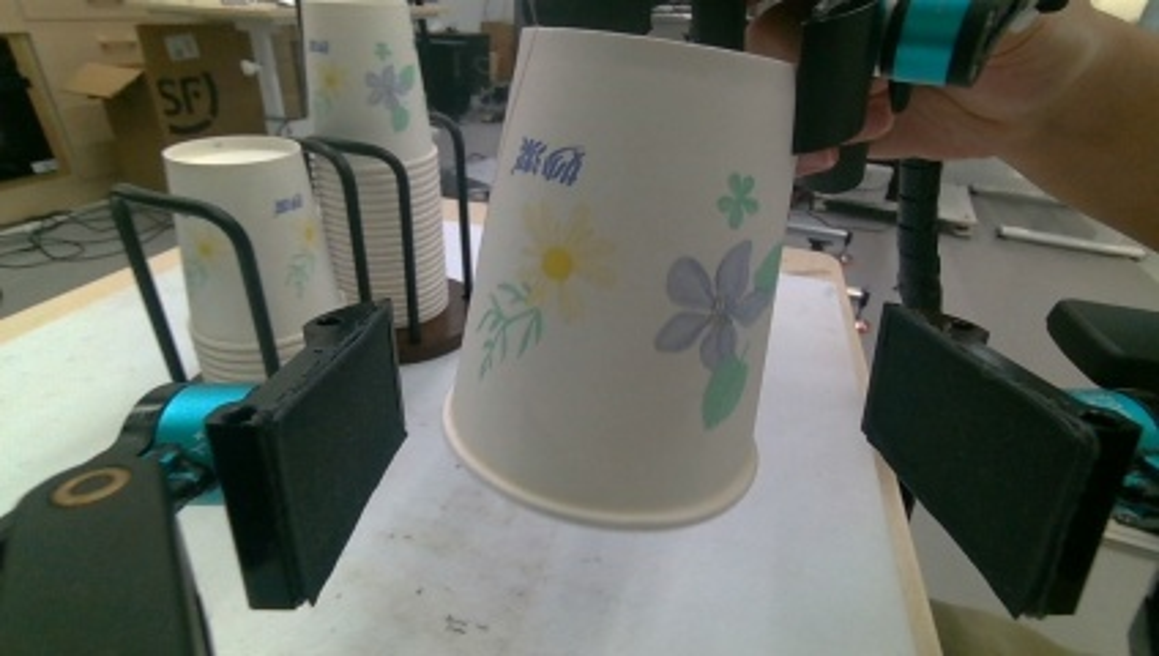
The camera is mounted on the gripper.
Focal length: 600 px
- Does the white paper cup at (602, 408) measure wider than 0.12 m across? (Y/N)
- N
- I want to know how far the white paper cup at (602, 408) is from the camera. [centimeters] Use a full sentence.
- Looking through the camera, the white paper cup at (602, 408) is about 10.3 cm away.
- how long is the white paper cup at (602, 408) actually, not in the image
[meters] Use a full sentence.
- Tip to tip, the white paper cup at (602, 408) measures about 0.080 m.
